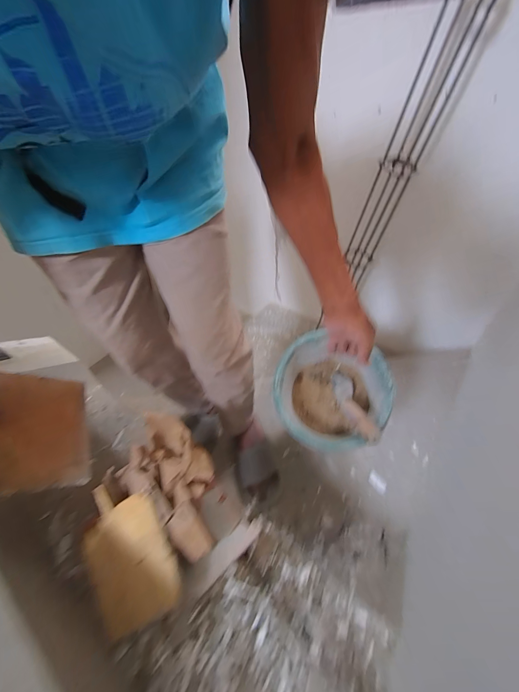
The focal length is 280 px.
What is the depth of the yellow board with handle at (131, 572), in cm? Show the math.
Endpoints: (99, 485), (146, 625)
True size ≈ 24.3 cm
Apparent size = √((146 - 99)² + (625 - 485)²) = 148 px
Distance from the camera = focal length · true size / apparent size = 280 · 24.3 / 148 = 46.0 cm
